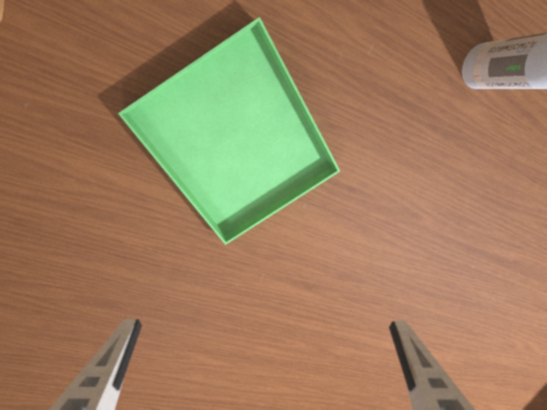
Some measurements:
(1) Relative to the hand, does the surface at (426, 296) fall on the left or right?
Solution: From what I can see, right.
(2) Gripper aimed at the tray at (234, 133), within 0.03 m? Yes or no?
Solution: No.
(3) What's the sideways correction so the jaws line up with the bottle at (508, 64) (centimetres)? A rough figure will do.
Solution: It comes to 22 cm to the right.
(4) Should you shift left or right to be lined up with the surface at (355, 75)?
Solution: Right.
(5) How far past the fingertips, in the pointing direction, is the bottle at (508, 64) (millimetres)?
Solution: Close to 231 mm.
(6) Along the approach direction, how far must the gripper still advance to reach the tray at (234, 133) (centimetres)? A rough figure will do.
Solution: 22 cm.
